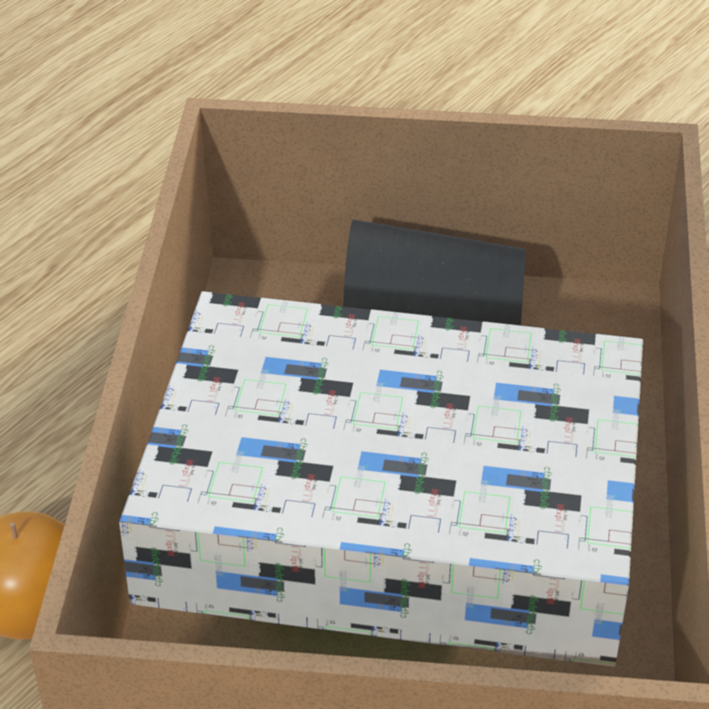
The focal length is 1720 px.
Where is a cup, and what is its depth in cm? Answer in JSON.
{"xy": [432, 274], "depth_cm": 98.0}
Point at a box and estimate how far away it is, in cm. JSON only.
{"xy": [392, 478], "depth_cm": 77.1}
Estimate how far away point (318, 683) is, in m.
0.730
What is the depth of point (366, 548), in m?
0.740
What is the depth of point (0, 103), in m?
1.218
